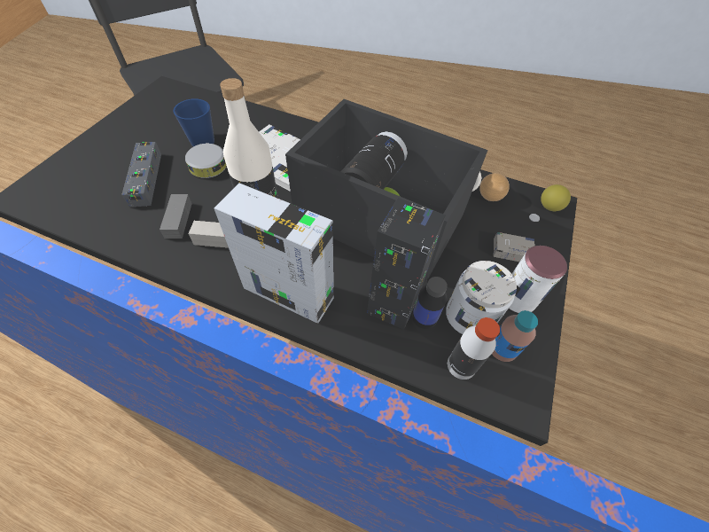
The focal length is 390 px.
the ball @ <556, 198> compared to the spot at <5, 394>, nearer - The ball @ <556, 198>
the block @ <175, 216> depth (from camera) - 77 cm
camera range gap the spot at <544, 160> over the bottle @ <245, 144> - 160 cm
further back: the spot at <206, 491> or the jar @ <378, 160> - The spot at <206, 491>
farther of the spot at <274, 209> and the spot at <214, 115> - The spot at <214, 115>
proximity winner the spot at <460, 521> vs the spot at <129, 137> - The spot at <460, 521>
